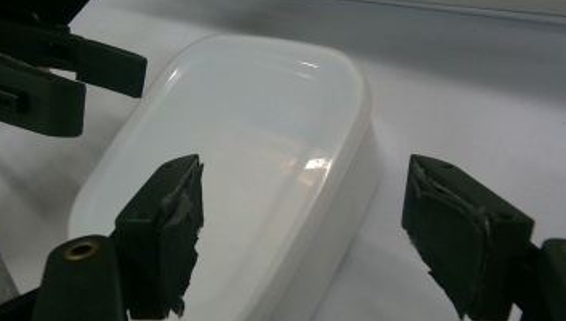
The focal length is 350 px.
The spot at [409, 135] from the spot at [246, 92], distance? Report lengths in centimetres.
8.6 cm.
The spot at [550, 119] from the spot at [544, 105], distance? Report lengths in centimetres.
0.8 cm.
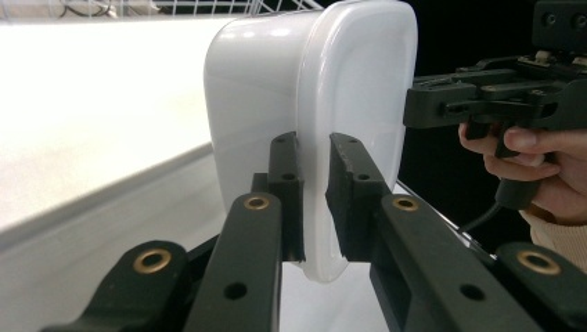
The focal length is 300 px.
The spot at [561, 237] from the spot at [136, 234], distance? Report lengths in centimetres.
39.2 cm.
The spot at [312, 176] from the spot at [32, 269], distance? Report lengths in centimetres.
29.1 cm.
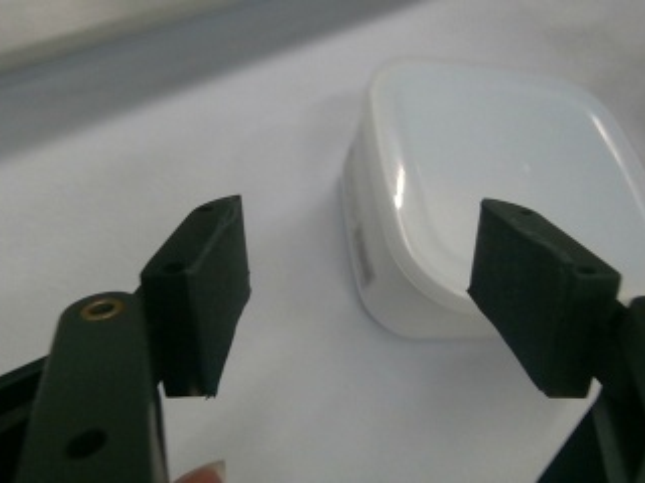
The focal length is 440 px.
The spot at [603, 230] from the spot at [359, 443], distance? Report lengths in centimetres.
12.8 cm.
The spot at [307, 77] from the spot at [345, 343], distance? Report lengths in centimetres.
15.7 cm.
